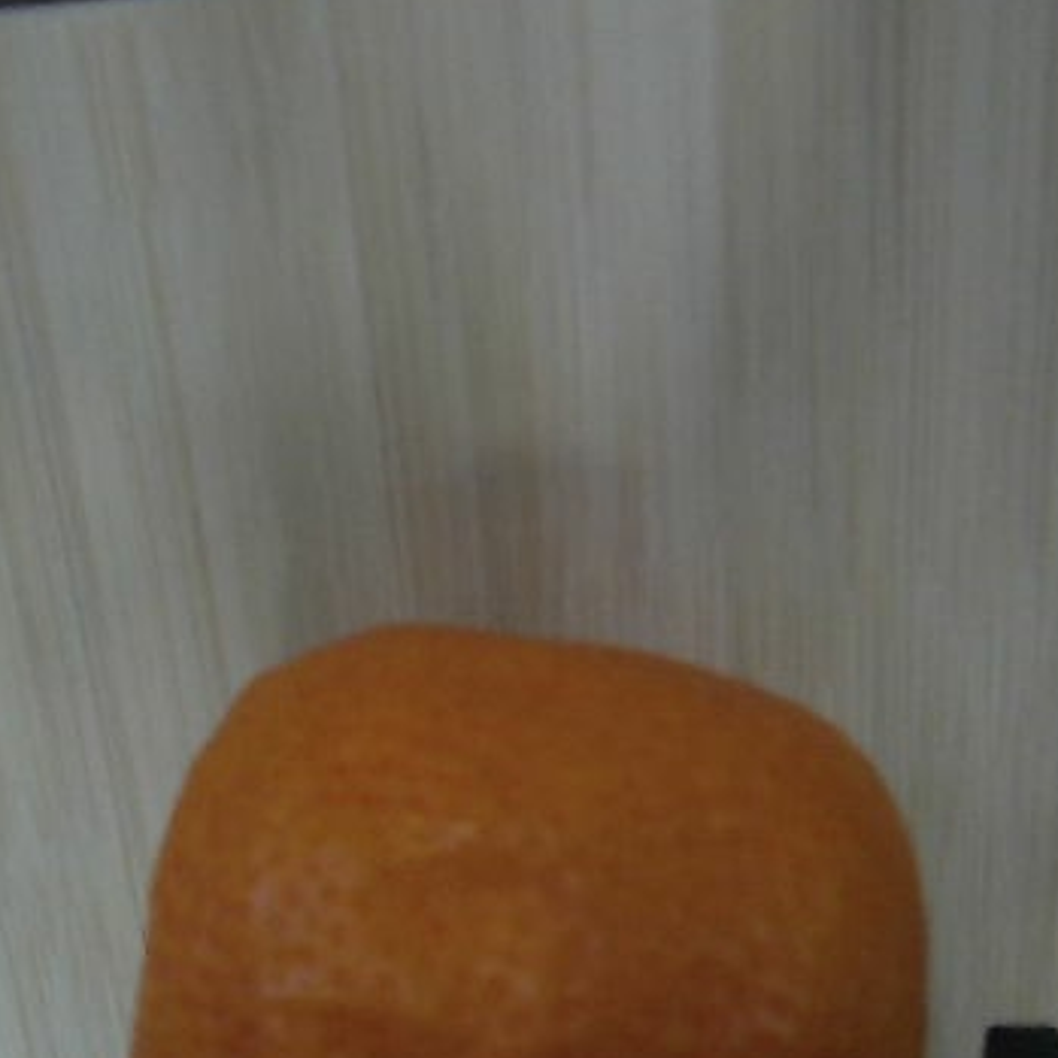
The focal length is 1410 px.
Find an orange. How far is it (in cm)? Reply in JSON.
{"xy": [535, 968], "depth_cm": 11.9}
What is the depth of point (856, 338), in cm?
15.4
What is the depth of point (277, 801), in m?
0.133
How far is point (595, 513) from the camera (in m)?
0.163
